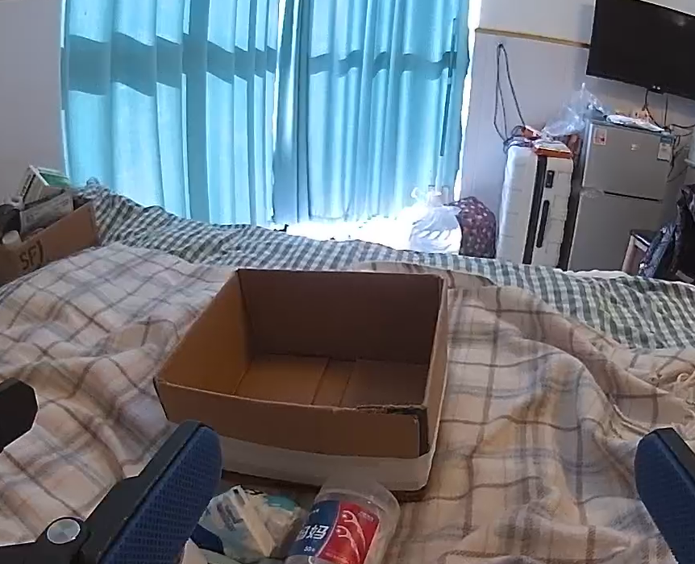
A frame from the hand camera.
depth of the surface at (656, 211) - 73.4 inches.
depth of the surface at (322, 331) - 20.8 inches.
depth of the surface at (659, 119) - 78.4 inches.
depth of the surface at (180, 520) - 3.5 inches.
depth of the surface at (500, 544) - 11.6 inches.
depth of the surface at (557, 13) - 76.9 inches.
